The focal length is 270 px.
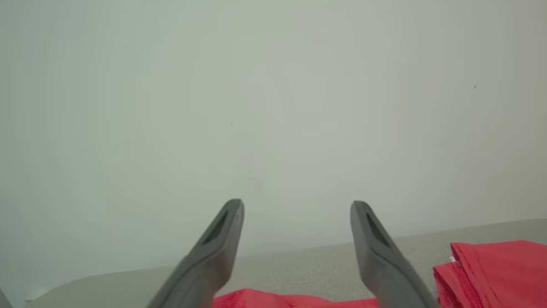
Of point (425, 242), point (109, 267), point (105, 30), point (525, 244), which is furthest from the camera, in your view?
point (109, 267)

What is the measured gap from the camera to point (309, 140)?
643 mm

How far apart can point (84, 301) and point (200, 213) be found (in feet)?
1.075

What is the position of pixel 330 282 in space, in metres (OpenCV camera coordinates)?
(0.073, 0.167, 0.336)

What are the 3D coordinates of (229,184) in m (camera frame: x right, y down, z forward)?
(-0.116, 0.082, 0.727)

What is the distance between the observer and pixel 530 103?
501 millimetres

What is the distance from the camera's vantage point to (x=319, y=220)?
0.686m

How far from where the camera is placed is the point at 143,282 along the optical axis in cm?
49.0

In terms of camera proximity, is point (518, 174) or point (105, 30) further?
point (105, 30)

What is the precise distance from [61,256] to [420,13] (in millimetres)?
1282

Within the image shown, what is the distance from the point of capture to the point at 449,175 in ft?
1.891

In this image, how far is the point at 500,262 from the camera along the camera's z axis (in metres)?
0.228

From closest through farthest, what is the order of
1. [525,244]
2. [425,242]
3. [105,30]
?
[525,244]
[425,242]
[105,30]

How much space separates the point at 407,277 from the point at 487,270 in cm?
23.3

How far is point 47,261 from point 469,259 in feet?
4.194

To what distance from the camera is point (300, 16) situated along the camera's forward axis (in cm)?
58.8

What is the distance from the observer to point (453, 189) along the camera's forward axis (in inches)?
22.86

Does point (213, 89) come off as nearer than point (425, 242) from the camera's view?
No

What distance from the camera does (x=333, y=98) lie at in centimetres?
60.7

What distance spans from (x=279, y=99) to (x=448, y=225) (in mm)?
505

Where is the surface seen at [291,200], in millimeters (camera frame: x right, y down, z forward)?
(46, 121, 692)

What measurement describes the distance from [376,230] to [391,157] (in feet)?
1.847

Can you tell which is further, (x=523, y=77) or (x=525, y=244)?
(x=523, y=77)
